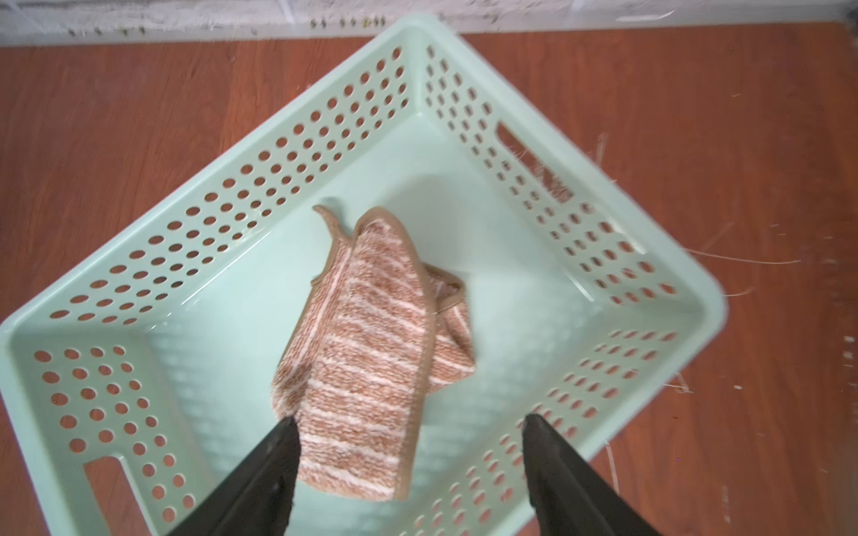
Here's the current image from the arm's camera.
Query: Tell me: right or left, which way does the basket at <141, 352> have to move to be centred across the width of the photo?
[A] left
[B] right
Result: [B] right
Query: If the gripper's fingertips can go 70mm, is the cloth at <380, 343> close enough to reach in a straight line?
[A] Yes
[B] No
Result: [B] No
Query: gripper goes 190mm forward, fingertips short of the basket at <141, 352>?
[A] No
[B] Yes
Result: [A] No
